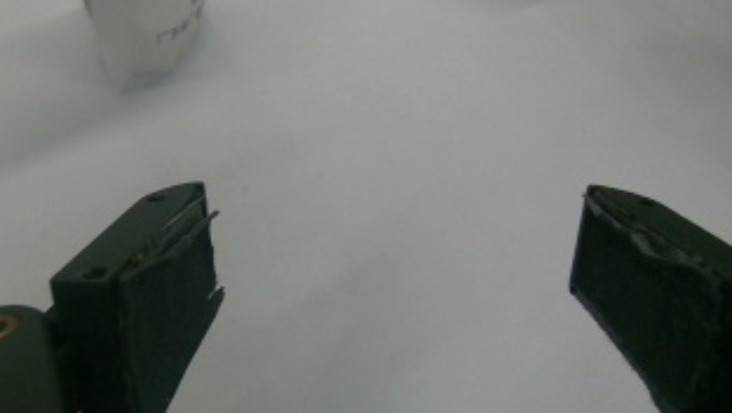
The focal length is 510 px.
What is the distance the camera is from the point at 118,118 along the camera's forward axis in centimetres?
20.1

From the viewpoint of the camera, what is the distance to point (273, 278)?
0.174 metres

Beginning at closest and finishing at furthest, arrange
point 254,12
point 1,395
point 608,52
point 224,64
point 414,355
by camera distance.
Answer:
point 1,395
point 414,355
point 224,64
point 254,12
point 608,52

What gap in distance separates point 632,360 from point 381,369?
88 millimetres

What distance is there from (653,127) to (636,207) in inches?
8.22

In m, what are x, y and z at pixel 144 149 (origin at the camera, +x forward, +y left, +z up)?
(0.195, 0.085, 0.022)

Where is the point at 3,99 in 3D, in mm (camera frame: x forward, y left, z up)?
(194, 139, 41)

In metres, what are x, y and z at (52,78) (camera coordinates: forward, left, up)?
(0.206, 0.127, 0.052)

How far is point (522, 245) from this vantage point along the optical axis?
20.5cm

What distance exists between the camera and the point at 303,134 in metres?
0.216

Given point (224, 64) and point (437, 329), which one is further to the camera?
point (224, 64)

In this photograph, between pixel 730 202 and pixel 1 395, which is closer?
pixel 1 395

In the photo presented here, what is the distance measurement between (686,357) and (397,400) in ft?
0.319

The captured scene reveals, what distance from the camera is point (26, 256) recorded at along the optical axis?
0.160 m

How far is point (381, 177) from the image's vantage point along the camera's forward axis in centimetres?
21.1

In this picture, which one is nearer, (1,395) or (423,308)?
(1,395)

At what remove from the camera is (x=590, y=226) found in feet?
0.328

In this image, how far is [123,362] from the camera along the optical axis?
7.0 centimetres

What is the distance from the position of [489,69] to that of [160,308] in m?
0.233

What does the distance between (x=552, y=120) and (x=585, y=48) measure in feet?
0.253

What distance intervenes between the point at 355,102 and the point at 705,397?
0.610 feet

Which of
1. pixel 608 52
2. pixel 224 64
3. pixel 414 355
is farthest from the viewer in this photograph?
pixel 608 52

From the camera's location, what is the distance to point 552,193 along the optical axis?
0.227 meters
